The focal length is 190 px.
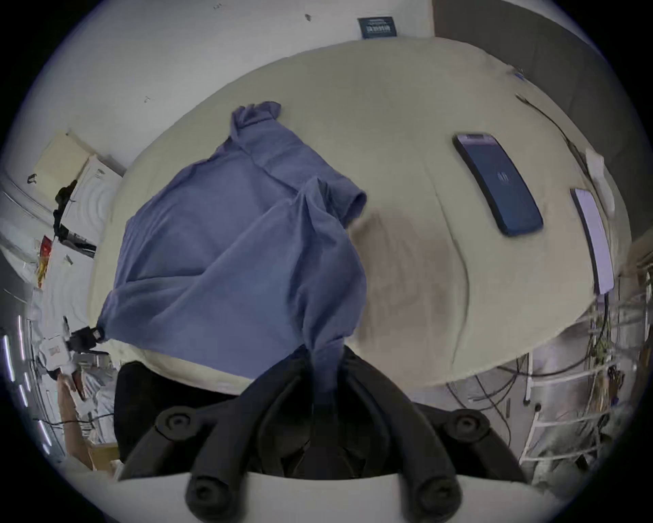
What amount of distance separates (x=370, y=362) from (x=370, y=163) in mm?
206

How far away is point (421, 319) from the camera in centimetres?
14.7

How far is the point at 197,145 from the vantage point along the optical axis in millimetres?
359

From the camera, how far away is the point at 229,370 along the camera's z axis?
170mm

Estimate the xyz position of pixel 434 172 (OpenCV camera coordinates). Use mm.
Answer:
(119, -99, 179)

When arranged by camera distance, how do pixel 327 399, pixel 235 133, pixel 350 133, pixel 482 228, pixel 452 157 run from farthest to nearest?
pixel 235 133, pixel 350 133, pixel 452 157, pixel 482 228, pixel 327 399

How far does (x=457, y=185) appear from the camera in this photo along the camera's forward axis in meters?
0.169

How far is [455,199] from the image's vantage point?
16.6cm

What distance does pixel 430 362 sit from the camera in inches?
5.35

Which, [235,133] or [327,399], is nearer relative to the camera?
[327,399]

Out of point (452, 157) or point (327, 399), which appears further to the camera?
point (452, 157)

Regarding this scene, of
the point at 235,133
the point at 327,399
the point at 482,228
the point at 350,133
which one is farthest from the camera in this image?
the point at 235,133

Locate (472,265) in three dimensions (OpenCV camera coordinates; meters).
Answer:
(0.134, 0.003, 0.146)

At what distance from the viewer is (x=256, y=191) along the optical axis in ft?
0.710

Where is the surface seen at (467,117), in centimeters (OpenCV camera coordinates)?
(21.2, -21.7, 18.5)

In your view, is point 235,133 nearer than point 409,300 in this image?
No

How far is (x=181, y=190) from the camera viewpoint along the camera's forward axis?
0.266 metres

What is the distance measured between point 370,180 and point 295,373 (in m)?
0.192

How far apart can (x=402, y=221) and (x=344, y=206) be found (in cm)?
5.8

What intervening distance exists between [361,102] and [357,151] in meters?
0.128

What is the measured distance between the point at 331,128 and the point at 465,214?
0.212 metres

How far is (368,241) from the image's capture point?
177 mm

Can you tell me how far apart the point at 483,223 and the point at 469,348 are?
0.400ft
